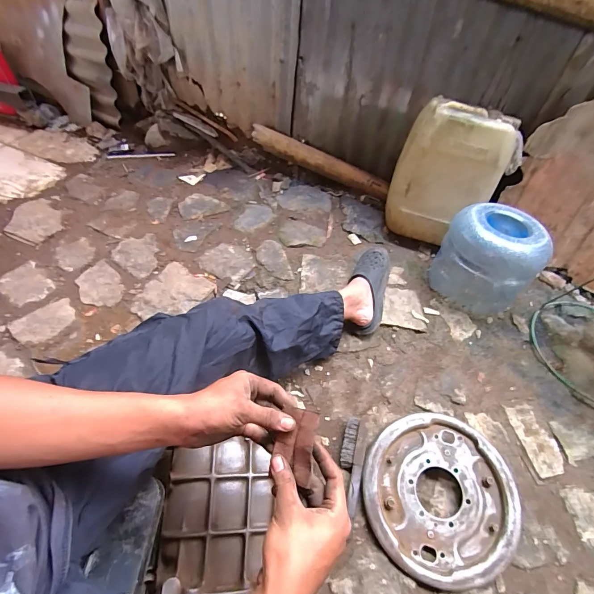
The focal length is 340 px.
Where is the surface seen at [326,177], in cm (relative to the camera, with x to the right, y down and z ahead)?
(11.3, -45.4, 130.1)

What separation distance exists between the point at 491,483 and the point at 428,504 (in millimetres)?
132

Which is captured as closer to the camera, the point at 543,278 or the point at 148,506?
the point at 148,506

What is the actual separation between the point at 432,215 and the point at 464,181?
0.433 feet

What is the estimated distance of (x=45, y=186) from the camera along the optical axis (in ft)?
3.889

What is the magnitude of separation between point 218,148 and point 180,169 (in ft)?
0.563

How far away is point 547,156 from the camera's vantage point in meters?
1.005

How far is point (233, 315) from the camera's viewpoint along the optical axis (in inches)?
25.14

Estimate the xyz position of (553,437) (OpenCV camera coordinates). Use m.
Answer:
(0.597, 0.329, 0.801)

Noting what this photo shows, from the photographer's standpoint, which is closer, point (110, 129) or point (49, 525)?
point (49, 525)

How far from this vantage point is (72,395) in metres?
0.357

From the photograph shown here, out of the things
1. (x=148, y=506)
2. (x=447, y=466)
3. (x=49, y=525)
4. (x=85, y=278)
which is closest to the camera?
(x=49, y=525)

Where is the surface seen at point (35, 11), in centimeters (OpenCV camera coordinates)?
(-91.1, -99.5, 119.6)

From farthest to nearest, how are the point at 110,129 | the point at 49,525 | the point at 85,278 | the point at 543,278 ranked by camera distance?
the point at 110,129 → the point at 543,278 → the point at 85,278 → the point at 49,525

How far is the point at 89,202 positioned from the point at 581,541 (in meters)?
1.569

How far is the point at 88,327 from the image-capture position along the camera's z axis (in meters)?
0.887

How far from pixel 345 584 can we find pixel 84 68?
5.744ft

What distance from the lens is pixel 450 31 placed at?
3.177ft

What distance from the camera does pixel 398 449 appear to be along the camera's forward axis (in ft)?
2.401

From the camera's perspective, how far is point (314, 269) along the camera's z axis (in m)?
1.051

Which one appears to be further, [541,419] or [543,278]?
[543,278]

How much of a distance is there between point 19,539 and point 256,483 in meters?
0.307

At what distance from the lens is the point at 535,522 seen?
0.700 metres
